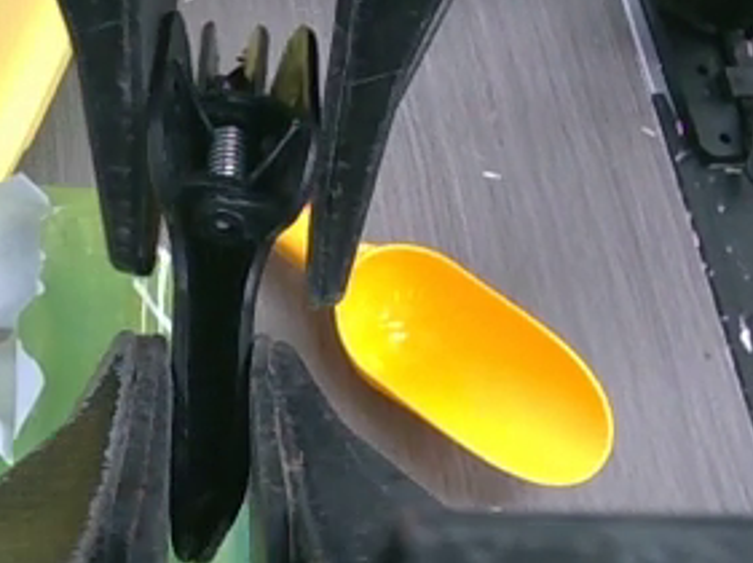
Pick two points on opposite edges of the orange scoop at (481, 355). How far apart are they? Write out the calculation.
Physical size ≈ 5.8 cm
Endpoints: (434, 424), (517, 305)
Size in the image = √((517 - 434)² + (424 - 305)²) = 145 px
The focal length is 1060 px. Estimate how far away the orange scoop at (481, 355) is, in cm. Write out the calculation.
Depth = focal length · physical size / size in the image = 1060 · 5.8 / 145 = 42.4 cm
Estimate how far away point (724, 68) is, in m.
0.534
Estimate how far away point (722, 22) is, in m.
0.534
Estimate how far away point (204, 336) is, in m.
0.137
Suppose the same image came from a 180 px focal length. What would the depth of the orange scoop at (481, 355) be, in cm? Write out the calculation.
Depth = focal length · physical size / size in the image = 180 · 5.8 / 145 = 7.2 cm
